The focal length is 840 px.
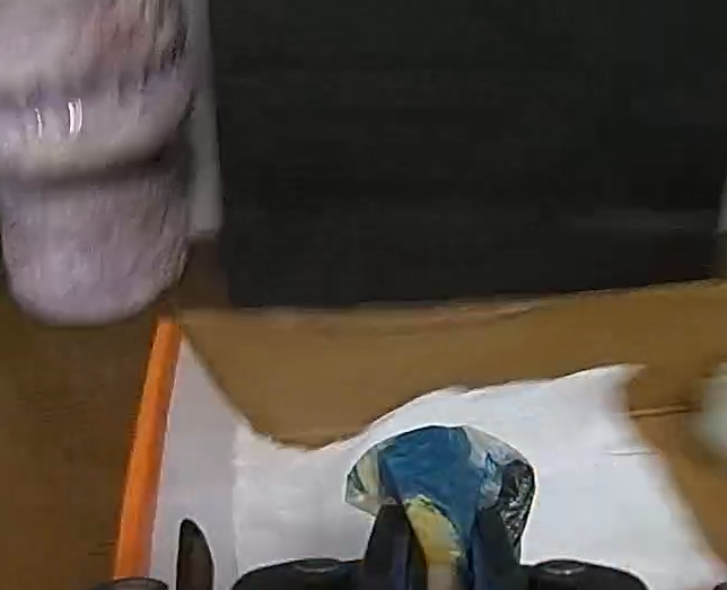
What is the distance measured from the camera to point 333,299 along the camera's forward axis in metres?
0.43

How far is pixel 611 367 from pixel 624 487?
0.174 ft

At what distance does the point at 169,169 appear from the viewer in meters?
0.43

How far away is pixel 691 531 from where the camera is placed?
11.90 inches

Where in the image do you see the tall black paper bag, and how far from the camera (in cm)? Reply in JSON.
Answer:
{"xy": [484, 18], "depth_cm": 35.1}

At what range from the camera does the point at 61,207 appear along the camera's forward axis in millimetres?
402

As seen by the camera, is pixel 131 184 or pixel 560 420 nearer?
pixel 560 420

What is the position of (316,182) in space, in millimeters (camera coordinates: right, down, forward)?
(-22, -53, 397)

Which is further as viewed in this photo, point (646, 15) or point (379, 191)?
point (379, 191)

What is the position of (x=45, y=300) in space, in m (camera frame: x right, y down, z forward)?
(-0.173, 0.002, 0.436)

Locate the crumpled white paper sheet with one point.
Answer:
(541, 469)

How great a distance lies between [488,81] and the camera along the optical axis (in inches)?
14.44

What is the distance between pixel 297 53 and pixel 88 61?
0.09 meters

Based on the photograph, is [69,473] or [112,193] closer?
[69,473]

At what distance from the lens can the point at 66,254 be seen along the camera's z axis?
418 mm

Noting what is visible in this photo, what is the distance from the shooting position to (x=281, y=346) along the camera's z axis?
0.34m

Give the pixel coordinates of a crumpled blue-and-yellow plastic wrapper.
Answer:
[441,469]

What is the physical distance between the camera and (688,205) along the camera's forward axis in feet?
1.28

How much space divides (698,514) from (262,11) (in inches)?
10.97

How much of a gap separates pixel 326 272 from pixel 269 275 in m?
0.03
